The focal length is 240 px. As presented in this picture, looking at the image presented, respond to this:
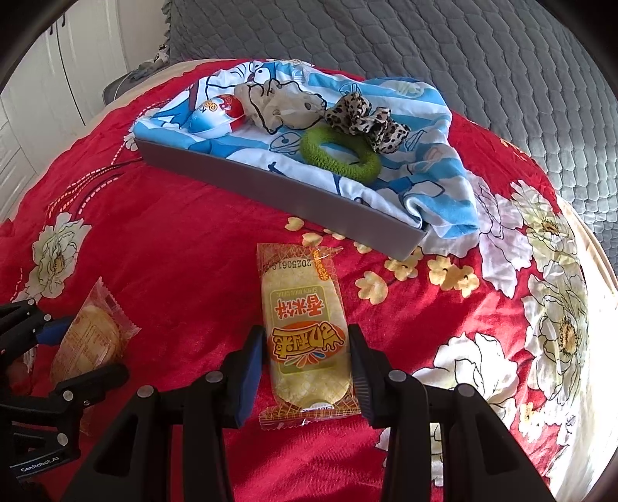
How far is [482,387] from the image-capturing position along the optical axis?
0.11 meters

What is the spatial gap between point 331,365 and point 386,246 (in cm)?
9.2

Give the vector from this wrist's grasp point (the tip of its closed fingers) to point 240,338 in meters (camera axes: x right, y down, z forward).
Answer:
(-0.040, 0.004, 0.002)

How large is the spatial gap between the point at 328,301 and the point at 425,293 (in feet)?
0.25

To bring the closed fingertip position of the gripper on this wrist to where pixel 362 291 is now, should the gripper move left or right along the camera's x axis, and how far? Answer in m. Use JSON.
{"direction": "right", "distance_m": 0.034}

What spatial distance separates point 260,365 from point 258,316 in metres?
0.04

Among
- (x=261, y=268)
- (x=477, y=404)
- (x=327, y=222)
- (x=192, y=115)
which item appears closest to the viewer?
(x=477, y=404)

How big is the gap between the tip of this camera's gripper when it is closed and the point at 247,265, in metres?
0.06

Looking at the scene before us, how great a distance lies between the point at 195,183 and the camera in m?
0.19

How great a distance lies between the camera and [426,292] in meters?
0.14

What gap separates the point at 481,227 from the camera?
17.0cm

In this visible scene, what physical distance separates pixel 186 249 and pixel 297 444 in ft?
0.48

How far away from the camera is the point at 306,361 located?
3.97 inches

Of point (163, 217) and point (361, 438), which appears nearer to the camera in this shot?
point (361, 438)

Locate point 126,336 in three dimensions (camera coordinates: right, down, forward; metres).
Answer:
(-0.119, 0.044, 0.118)

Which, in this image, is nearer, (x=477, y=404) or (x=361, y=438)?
(x=477, y=404)

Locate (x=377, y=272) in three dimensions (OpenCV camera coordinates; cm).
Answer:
(4.7, 0.2, 15.5)

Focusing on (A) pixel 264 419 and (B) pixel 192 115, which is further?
(B) pixel 192 115

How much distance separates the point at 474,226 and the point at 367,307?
85 mm

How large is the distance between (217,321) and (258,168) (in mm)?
106

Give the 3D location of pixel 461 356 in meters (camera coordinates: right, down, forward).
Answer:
(0.095, 0.053, 0.117)

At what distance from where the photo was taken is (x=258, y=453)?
96mm

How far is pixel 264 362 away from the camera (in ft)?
0.36

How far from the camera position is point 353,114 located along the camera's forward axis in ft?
0.52

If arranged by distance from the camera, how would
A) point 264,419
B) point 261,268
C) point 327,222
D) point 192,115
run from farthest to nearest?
1. point 192,115
2. point 327,222
3. point 261,268
4. point 264,419

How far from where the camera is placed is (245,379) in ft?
0.26

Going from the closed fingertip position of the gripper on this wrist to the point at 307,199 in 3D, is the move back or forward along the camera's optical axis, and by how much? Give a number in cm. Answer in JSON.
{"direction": "forward", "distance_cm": 2.7}
